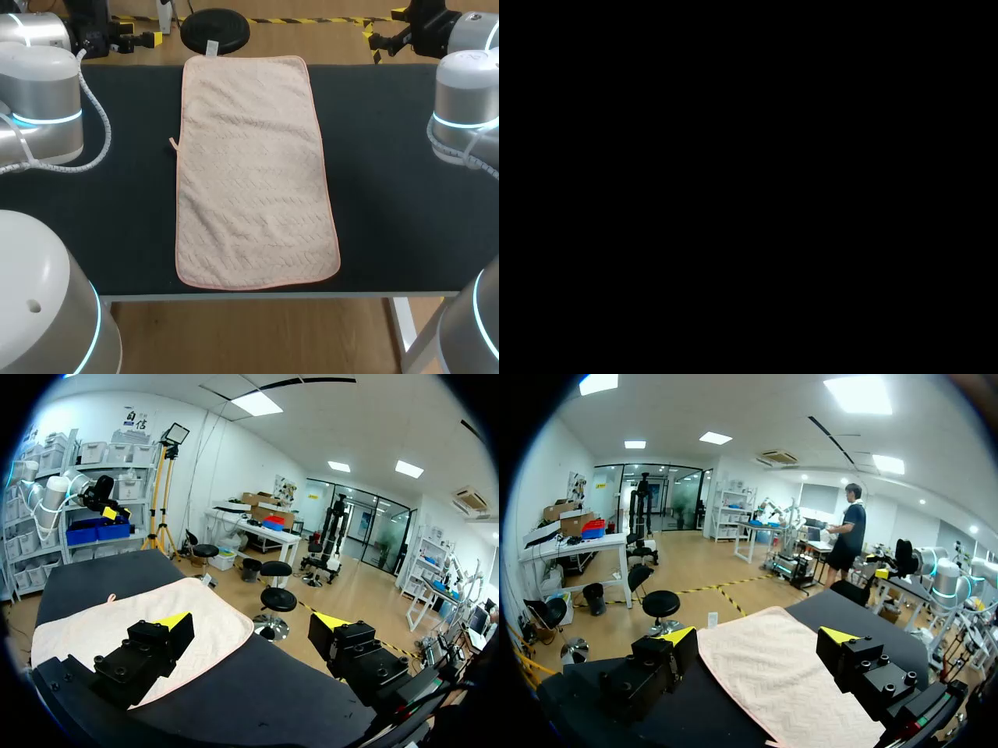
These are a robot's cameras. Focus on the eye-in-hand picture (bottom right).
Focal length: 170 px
Q: Distance, the spot at (804, 434) to the towel seen at (788, 678) in feet?
A: 9.0
Q: Not the pixel distance, the real one: how far is the spot at (815, 445) from the spot at (717, 464) in feet?
A: 7.2
Q: Judge whether the towel seen at (788, 678) lies more than 2 ft away from the camera. Write 1 for yes and 0 for no.
A: 0
Q: Estimate the camera's range to the spot at (766, 546). Measure in feet.
A: 13.4
